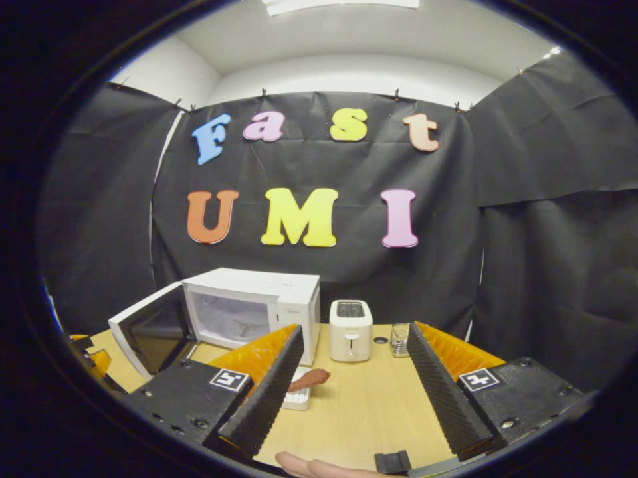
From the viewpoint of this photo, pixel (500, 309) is 597 mm away.
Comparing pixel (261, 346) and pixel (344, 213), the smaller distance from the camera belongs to pixel (261, 346).
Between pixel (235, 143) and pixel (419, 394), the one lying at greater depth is pixel (235, 143).
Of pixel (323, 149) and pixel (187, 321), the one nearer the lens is pixel (187, 321).
